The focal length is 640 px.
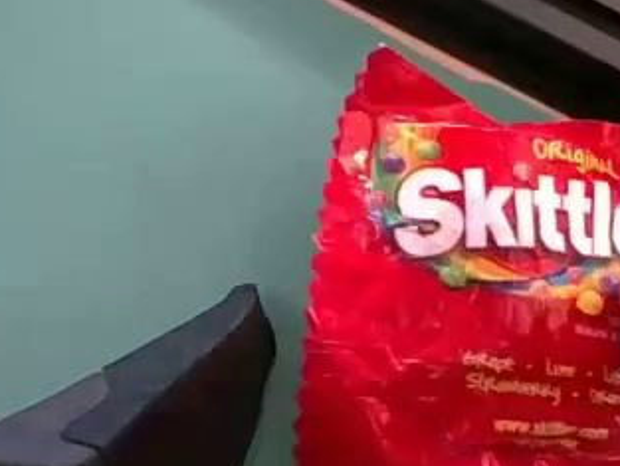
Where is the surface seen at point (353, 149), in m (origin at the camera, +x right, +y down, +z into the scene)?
(0.008, -0.014, 0.110)

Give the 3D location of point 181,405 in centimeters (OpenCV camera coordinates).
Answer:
(-1.4, 2.0, 7.7)

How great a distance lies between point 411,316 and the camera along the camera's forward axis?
10.3 cm

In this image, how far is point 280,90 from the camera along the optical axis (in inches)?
5.32

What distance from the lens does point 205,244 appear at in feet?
0.404

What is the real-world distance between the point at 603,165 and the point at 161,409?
84 mm

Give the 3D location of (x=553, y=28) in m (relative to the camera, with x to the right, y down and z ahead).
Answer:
(0.054, -0.045, 0.135)

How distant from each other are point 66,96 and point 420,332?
8.5cm

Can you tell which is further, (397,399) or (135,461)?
(397,399)

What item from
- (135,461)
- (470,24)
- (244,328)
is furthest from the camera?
(470,24)

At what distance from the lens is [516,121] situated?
0.440ft

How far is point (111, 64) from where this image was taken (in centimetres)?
13.6

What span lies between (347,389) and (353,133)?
42 millimetres

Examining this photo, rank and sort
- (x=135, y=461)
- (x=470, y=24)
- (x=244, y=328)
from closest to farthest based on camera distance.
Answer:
(x=135, y=461) < (x=244, y=328) < (x=470, y=24)

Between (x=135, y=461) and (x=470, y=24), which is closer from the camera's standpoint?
(x=135, y=461)

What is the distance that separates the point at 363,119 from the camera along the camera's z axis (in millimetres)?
111

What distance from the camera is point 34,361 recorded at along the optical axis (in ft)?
0.379

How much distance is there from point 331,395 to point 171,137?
6.1cm

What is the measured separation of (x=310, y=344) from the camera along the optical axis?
0.338 ft

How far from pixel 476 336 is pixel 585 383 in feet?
0.066

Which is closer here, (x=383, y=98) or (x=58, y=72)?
(x=383, y=98)

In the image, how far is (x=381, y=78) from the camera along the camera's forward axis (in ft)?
0.374

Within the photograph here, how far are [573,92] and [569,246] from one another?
0.050 meters
